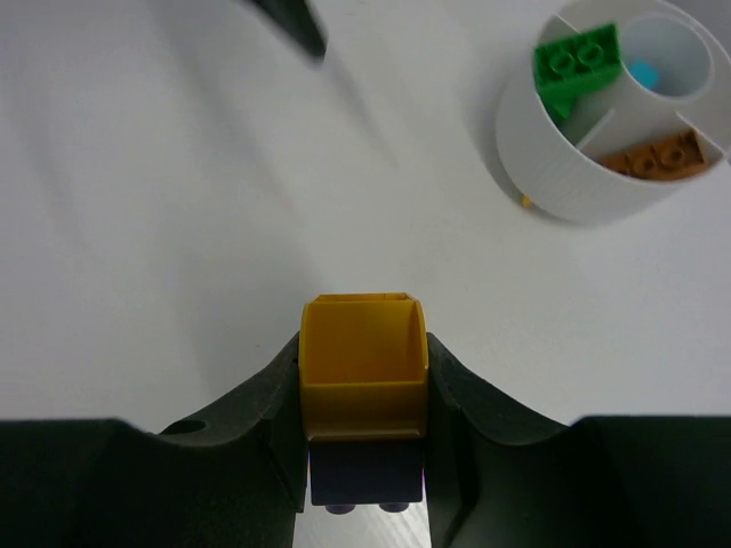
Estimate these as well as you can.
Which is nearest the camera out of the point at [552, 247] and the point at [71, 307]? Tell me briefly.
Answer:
That would be the point at [71, 307].
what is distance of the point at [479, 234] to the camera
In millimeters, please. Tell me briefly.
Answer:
It's roughly 355mm from the lens.
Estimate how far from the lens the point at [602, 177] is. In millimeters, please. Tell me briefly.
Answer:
I'd say 277mm.
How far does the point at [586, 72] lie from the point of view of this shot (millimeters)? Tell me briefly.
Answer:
The depth is 271mm.
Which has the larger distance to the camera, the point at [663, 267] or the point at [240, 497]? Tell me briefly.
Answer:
The farther one is the point at [663, 267].
